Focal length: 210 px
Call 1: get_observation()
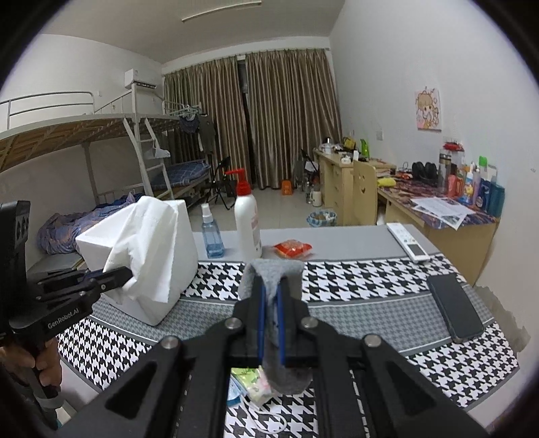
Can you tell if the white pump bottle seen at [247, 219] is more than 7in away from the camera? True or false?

True.

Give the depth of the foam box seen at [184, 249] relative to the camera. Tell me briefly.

The foam box seen at [184, 249] sits about 14.2in away.

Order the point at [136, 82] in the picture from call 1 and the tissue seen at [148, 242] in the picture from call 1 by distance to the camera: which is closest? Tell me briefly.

The nearer one is the tissue seen at [148, 242] in the picture from call 1.

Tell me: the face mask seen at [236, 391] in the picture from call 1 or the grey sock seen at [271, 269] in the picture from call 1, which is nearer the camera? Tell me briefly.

The grey sock is nearer.

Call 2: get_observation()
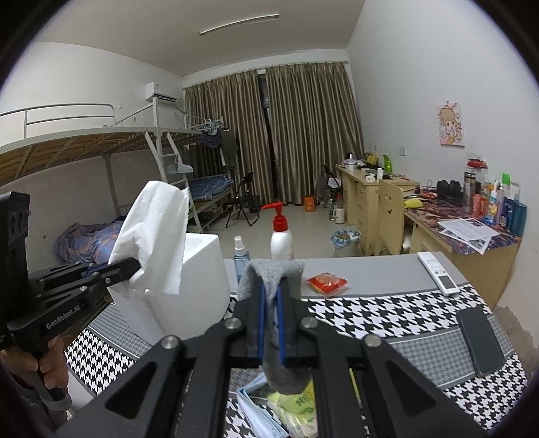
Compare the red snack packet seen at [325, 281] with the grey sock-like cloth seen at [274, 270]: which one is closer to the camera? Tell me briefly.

The grey sock-like cloth is closer to the camera.

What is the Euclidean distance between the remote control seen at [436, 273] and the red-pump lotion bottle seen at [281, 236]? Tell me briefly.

Estimated: 15.2in.

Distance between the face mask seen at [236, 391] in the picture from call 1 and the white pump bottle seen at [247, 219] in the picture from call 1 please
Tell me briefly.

It comes to 11.6in.

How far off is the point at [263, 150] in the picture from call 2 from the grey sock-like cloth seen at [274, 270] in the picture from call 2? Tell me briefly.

Roughly 151.1in.

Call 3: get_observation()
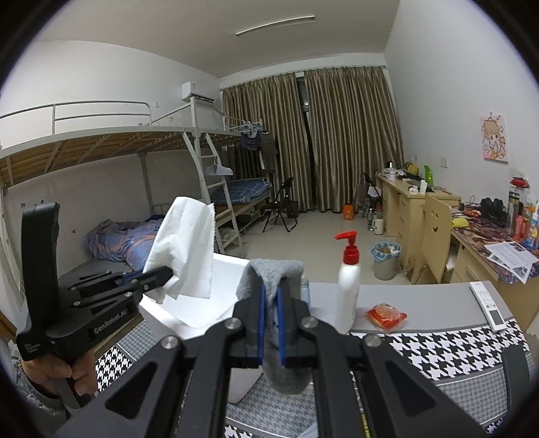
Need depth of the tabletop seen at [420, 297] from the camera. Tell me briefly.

About 14.9in from the camera.

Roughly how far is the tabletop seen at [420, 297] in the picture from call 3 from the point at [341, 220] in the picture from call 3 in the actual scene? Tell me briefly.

Estimated: 116.4in.

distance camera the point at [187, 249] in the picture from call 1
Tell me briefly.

About 14.6in.

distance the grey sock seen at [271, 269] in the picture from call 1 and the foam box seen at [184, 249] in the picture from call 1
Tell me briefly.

I'd say 11.3in.

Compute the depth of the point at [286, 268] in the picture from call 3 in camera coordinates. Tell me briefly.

Maybe 4.8in.

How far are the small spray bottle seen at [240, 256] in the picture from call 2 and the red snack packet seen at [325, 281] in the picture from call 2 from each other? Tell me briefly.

Approximately 7.4in.

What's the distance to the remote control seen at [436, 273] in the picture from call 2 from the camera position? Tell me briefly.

Roughly 14.4in.

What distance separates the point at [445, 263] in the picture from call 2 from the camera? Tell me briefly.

About 16.3in from the camera.

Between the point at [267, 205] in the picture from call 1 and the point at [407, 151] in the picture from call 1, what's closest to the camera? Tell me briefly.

Going with the point at [407, 151] in the picture from call 1.

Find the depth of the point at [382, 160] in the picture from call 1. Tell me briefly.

74.1in, roughly.

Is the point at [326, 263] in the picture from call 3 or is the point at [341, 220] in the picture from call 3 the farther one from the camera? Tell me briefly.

The point at [341, 220] in the picture from call 3 sits farther back.

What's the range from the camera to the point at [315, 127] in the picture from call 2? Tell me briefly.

The depth is 131.4in.

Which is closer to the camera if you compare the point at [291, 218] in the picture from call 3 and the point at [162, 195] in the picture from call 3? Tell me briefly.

The point at [162, 195] in the picture from call 3 is the nearer one.

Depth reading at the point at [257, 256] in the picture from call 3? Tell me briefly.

The camera is 93.7in from the point at [257, 256] in the picture from call 3.

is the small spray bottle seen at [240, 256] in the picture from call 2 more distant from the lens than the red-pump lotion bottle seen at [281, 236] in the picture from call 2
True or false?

True.

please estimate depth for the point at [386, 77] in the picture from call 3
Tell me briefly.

99.2in from the camera.

